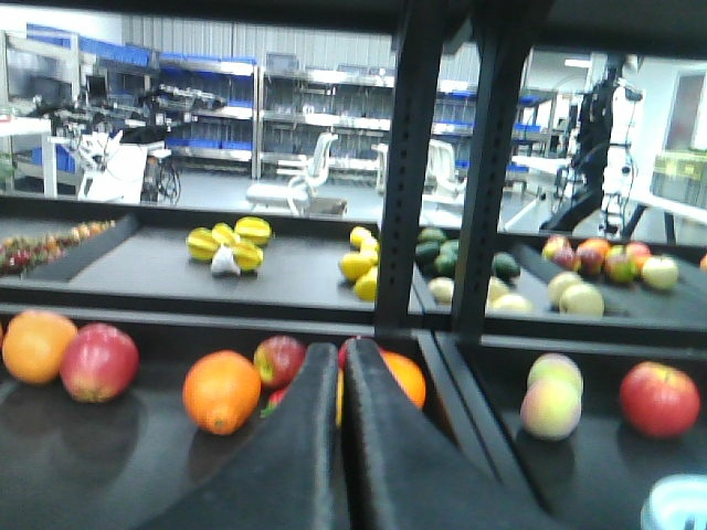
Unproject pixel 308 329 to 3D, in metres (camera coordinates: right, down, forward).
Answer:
(-0.050, 0.135, 0.837)

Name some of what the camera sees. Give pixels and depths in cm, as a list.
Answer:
- orange (220, 390): 65.5 cm

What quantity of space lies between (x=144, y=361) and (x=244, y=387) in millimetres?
248

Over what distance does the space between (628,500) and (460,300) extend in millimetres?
341

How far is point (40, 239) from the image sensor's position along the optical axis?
52.29 inches

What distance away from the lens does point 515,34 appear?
72.1 centimetres

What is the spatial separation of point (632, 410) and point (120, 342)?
2.264 ft

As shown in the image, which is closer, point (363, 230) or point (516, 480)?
point (516, 480)

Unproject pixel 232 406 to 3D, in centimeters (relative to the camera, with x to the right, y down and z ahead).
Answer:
(-13.0, 19.8, 65.6)

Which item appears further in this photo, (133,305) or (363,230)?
(363,230)

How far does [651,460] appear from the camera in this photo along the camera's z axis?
697 millimetres

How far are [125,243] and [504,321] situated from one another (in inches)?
38.79

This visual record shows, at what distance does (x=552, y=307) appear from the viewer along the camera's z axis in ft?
3.956

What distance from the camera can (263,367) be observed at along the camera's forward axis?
29.96 inches

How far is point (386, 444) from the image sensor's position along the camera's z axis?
0.244 ft

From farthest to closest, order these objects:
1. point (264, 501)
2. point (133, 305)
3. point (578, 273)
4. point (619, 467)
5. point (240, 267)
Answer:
point (578, 273) > point (240, 267) > point (133, 305) > point (619, 467) > point (264, 501)

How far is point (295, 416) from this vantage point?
83mm

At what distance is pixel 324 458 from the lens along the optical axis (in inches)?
2.77
